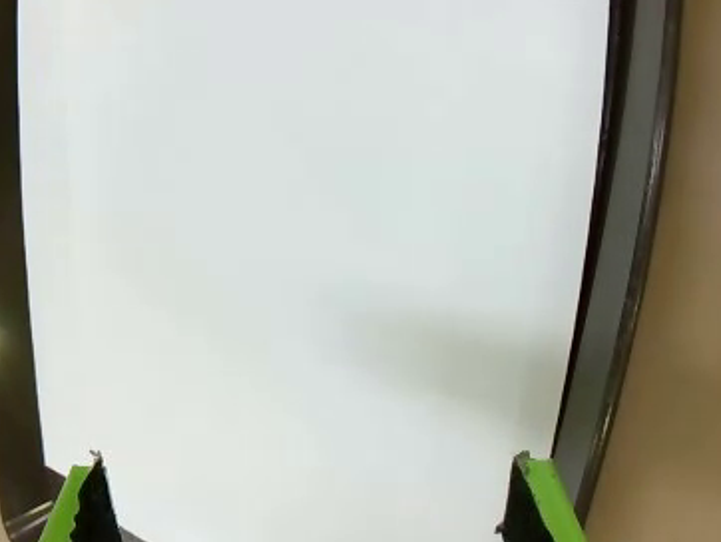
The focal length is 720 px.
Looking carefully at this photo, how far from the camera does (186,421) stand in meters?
0.279

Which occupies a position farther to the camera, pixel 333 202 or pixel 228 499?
pixel 228 499

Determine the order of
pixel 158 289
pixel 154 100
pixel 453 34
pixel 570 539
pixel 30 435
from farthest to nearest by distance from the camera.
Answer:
pixel 30 435
pixel 158 289
pixel 154 100
pixel 453 34
pixel 570 539

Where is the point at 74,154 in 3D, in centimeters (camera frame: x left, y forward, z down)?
(11.8, 27.9, -4.8)

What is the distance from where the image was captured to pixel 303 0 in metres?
0.208

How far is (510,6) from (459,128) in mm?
36

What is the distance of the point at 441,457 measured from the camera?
0.219m

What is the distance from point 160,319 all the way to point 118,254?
3.3 cm

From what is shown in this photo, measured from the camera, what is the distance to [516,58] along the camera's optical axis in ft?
0.587

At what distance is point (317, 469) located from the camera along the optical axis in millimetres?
247

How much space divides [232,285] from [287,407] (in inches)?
1.84

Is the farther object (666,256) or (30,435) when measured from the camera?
(30,435)

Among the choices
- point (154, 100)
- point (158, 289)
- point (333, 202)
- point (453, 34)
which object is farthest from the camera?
point (158, 289)

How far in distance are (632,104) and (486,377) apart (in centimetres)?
8.7

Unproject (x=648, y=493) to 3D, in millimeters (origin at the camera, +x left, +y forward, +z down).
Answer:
(-84, 191, 64)

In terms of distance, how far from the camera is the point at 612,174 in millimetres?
172

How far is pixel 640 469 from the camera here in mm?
191

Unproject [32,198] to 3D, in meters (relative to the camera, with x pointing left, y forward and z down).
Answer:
(0.148, 0.301, -0.033)

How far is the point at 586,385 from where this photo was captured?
178 millimetres

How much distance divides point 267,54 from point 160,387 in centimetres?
14.3

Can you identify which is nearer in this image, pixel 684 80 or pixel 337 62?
pixel 684 80

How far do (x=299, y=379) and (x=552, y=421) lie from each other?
3.45 inches

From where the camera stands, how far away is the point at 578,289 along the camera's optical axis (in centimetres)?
18.4
